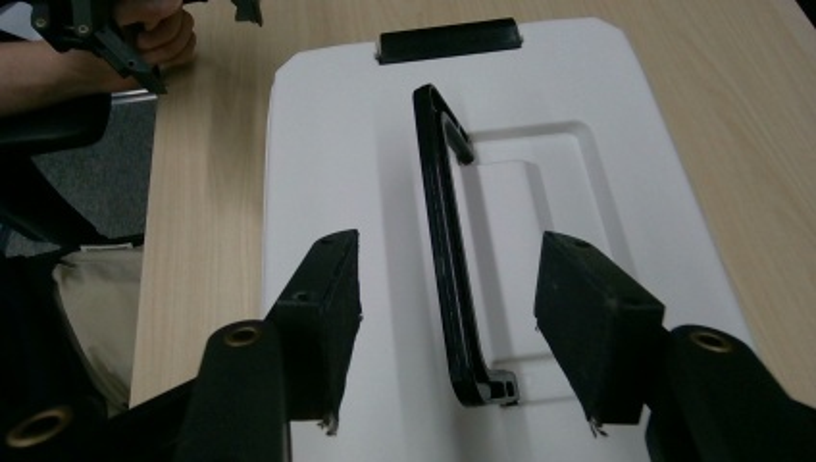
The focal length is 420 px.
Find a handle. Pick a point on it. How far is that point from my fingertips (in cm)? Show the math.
Where the fingertips would meet: pixel (440, 255), depth: about 11.2 cm
Handle: pixel (484, 385), depth: about 11.4 cm
Ahead = object depth - fingertip depth = 11.4 - 11.2 = 0.2 cm
Right of the fingertips: about 1.2 cm
Down from the fingertips: about 3.6 cm
Straight-line distance = sqrt(ahead^2 + right^2 + down^2) = sqrt(0.2^2 + 1.2^2 + 3.6^2) = 3.8 cm
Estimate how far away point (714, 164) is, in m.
0.332
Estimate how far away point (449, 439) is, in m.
0.137
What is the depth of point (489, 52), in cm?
19.8
